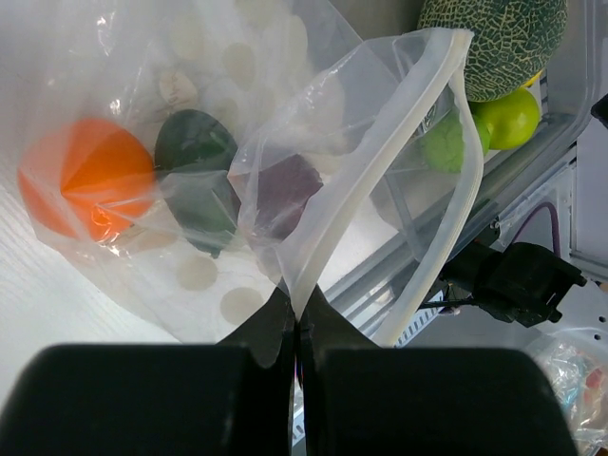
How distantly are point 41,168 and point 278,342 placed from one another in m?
0.25

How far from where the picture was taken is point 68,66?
24.5 cm

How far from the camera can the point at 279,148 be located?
326 millimetres

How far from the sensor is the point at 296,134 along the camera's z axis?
1.084ft

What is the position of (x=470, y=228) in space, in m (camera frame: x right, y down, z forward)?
(0.225, -0.004, 0.503)

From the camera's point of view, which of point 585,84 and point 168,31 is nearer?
point 168,31

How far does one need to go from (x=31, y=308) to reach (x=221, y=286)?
146mm

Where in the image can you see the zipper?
(378, 143)

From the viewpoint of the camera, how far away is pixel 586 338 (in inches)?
14.49

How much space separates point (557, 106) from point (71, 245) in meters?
0.62

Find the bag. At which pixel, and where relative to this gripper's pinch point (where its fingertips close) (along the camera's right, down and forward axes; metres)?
[190,275], offset (-0.099, 0.020, 0.176)

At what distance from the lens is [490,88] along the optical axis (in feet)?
1.06

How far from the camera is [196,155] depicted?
290mm

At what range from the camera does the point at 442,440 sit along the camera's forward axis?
29 millimetres

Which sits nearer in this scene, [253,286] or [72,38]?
[72,38]

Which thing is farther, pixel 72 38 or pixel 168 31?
pixel 168 31

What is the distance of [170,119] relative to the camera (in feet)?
0.92

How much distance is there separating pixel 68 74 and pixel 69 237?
111mm

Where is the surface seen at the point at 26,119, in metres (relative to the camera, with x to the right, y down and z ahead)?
(-0.184, -0.074, 0.242)
